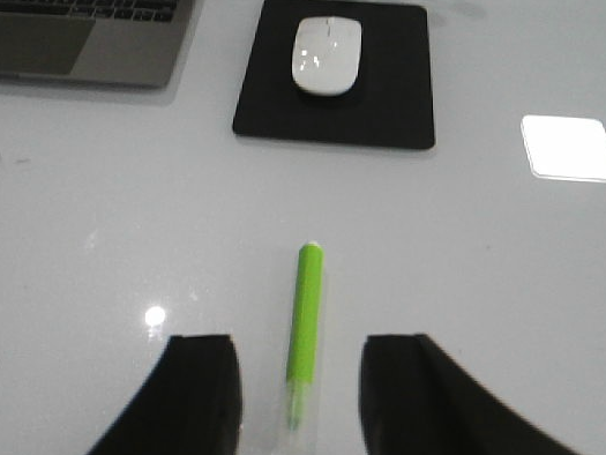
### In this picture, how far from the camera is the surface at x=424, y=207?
41.8 centimetres

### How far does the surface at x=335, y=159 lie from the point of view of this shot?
44.7 centimetres

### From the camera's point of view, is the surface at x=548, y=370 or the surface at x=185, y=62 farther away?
the surface at x=185, y=62

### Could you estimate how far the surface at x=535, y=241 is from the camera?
40.1 centimetres

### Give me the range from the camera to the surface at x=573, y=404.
32.8 centimetres

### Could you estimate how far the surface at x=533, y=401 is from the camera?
32.9 centimetres

